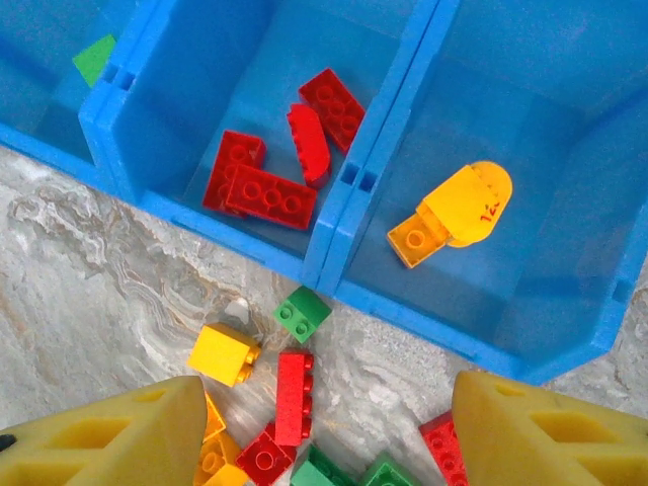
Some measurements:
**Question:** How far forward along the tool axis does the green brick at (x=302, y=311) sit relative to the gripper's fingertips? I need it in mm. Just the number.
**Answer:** 173

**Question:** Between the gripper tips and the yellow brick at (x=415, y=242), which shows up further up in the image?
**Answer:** The yellow brick at (x=415, y=242)

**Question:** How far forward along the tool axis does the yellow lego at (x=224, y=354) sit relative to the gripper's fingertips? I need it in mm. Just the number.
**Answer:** 156

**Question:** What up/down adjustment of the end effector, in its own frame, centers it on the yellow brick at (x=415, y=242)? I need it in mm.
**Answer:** 54 down

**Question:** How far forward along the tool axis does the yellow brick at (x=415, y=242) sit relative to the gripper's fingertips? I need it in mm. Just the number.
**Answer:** 200

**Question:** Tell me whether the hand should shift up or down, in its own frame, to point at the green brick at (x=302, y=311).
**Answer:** down

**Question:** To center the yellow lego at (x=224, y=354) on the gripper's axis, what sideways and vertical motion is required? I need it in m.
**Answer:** 0.074 to the left; 0.124 down

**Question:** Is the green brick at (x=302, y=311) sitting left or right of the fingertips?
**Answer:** left

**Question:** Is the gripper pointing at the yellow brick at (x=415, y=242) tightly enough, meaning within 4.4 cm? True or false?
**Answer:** False

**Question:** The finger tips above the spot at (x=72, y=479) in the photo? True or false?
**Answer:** True

